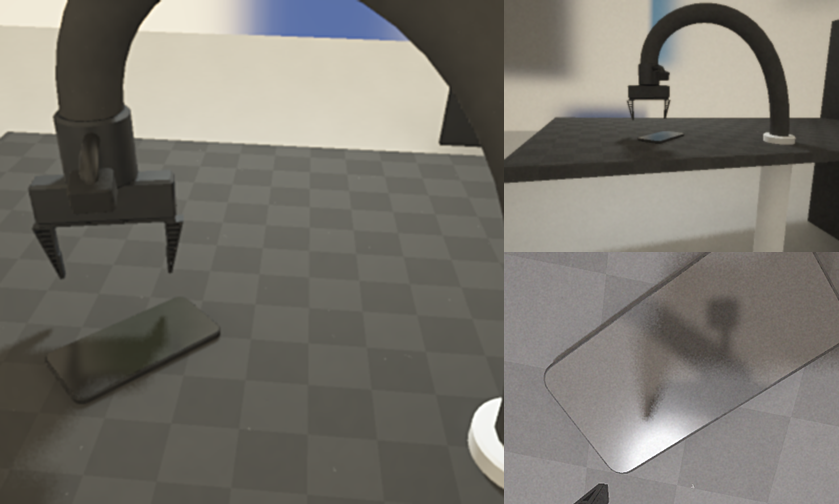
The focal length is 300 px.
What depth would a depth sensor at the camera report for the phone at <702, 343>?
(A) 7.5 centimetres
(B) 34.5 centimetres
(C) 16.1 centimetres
C
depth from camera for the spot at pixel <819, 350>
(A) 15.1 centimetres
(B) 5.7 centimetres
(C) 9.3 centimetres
A
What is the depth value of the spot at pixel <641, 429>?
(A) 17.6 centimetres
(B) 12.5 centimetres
A
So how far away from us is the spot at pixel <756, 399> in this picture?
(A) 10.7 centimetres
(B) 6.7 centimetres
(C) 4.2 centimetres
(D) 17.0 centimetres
D
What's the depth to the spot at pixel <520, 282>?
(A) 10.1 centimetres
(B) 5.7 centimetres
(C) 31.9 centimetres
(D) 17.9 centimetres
D
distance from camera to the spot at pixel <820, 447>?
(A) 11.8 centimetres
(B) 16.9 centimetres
B
